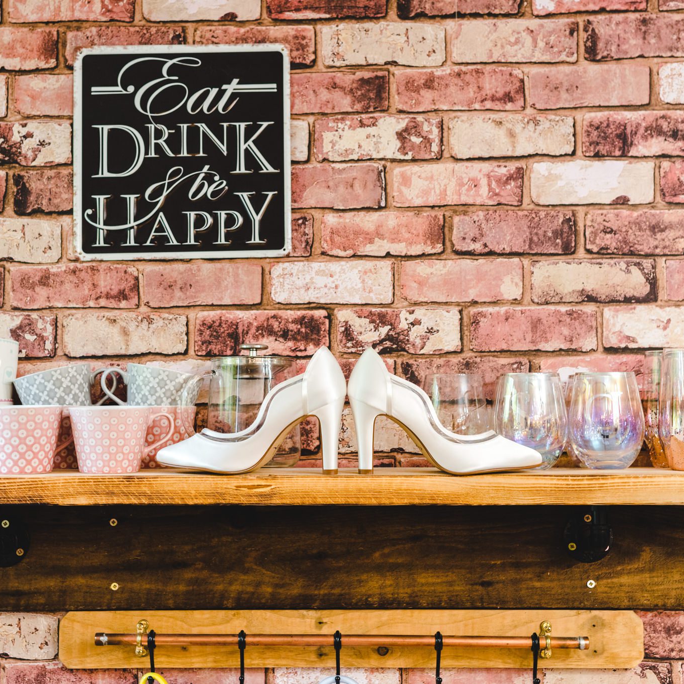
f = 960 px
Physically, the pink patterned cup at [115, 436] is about 106mm in length.
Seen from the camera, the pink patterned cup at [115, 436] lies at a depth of 1013mm.
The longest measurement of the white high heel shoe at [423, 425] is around 220mm.
